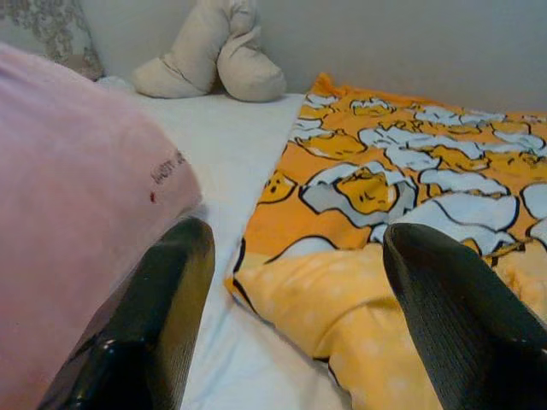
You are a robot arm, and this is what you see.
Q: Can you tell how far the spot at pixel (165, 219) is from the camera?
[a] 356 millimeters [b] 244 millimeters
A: a
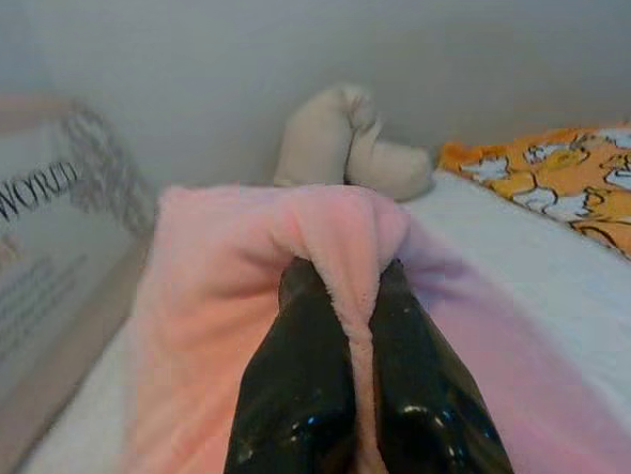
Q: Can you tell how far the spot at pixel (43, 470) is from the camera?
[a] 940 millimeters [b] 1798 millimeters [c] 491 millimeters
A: c
